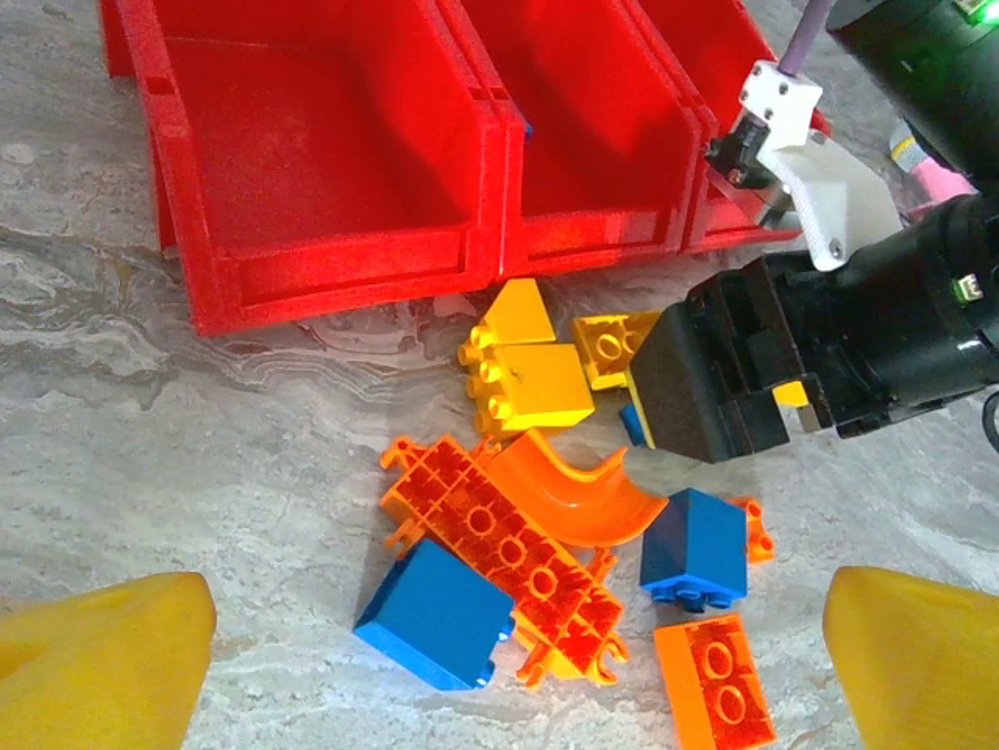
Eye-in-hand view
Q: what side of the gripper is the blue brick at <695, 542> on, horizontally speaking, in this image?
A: right
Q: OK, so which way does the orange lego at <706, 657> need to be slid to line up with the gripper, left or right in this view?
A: left
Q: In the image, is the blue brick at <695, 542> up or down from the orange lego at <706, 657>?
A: up
